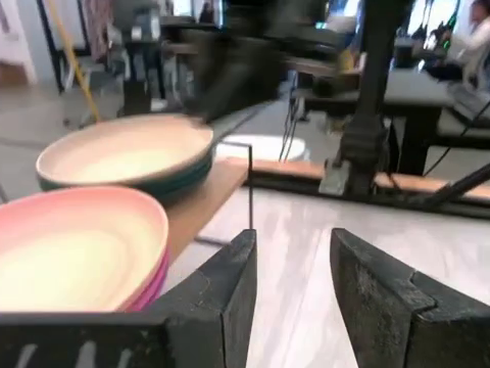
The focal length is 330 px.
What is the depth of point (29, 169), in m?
2.715
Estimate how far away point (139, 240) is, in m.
0.279
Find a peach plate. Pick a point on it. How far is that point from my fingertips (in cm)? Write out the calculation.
Where the fingertips would meet: pixel (296, 245), depth ≈ 11.0 cm
Peach plate: pixel (128, 151), depth ≈ 40.7 cm
Forward = object depth - fingertip depth = 40.7 - 11.0 = 29.7 cm
Right of the fingertips ≈ -18.1 cm
Down from the fingertips ≈ -6.3 cm
Distance = √(forward² + right² + down²) = √(29.7² + (-18.1)² + (-6.3)²) = 35.3 cm
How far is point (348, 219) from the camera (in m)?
0.615
